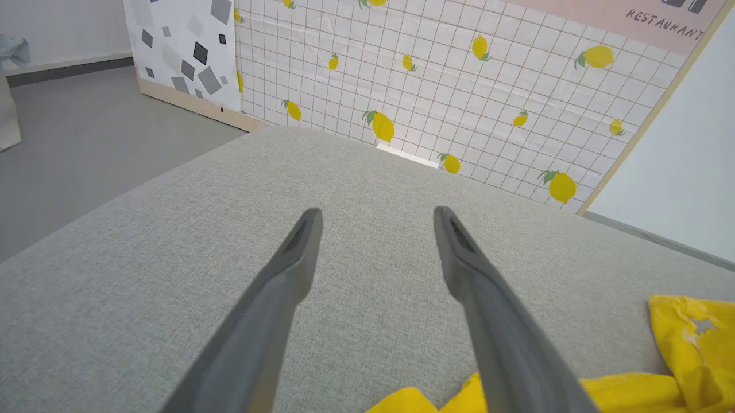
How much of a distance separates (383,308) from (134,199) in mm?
264

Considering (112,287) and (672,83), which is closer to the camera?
(112,287)

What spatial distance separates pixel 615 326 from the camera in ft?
0.756

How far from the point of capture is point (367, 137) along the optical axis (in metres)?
0.979

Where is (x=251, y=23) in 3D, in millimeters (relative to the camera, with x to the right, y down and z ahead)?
(-383, -565, 903)

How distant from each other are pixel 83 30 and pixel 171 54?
0.607 metres

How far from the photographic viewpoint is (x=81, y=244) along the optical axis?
216 millimetres

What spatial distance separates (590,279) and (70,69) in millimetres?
2013

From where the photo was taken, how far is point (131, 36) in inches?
42.20

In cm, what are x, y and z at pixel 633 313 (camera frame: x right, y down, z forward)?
(24.5, 11.0, 24.7)

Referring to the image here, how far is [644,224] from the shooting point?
3.258ft

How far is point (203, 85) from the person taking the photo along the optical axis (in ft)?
3.588

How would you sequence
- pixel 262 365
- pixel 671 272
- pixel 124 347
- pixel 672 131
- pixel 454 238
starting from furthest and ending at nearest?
pixel 672 131 → pixel 671 272 → pixel 124 347 → pixel 454 238 → pixel 262 365

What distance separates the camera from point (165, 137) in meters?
1.015

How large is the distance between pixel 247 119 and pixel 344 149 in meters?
0.854

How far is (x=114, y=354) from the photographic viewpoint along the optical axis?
0.156 metres

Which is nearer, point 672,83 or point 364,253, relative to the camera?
point 364,253

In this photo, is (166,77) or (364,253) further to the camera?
(166,77)

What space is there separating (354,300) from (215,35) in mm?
1122

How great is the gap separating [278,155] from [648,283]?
45.7 centimetres

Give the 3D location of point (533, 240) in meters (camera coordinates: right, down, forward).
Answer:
(0.186, 0.050, 0.312)

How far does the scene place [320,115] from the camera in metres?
0.998

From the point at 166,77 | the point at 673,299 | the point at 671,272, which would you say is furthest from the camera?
the point at 166,77
